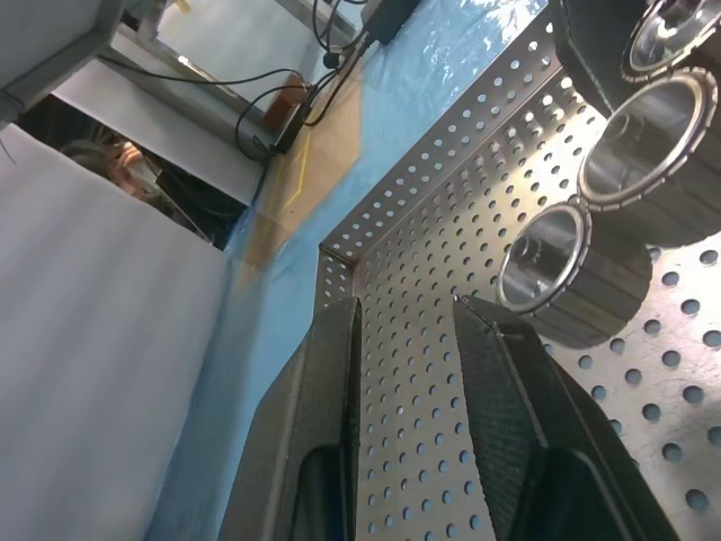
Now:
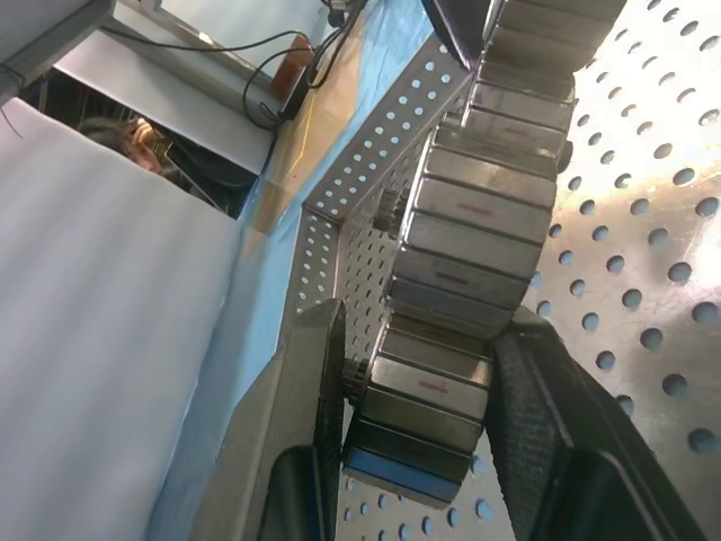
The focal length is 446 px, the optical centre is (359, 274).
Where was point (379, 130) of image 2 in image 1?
[400, 180]
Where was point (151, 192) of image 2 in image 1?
[143, 220]
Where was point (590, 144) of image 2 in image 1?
hidden
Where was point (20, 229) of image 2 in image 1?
[11, 255]
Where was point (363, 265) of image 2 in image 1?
[384, 307]
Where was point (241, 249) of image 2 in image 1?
[232, 280]
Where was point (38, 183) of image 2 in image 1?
[31, 208]
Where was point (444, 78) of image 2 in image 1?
[465, 138]
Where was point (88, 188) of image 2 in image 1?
[81, 215]
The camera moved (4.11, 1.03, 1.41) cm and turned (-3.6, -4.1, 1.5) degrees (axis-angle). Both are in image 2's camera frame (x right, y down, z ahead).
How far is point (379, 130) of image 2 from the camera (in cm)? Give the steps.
In image 1: (400, 180)
Lens distortion: small
Without the rotation = (400, 180) rotated by (3.6, 4.1, -1.5) degrees = (430, 148)
Parallax in x = 430 − 379 = 51 px
Pixels from centre = 430 − 359 = 71 px
Depth = (focal length × move right − pixels from centre × move ahead) / parallax = (446 × 4.11 − 71 × 1.41) / 51 = (1833.06 − 100.11) / 51 = 1732.95 / 51 = 34.0 cm
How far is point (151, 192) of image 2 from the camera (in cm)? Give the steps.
In image 1: (143, 220)
Lens distortion: small
Without the rotation = (143, 220) rotated by (3.6, 4.1, -1.5) degrees = (178, 199)
Parallax in x = 178 − 151 = 27 px
Pixels from centre = 178 − 359 = -181 px
Depth = (focal length × move right − pixels from centre × move ahead) / parallax = (446 × 4.11 − (-181) × 1.41) / 27 = (1833.06 − (-255.21)) / 27 = 2088.27 / 27 = 77.3 cm
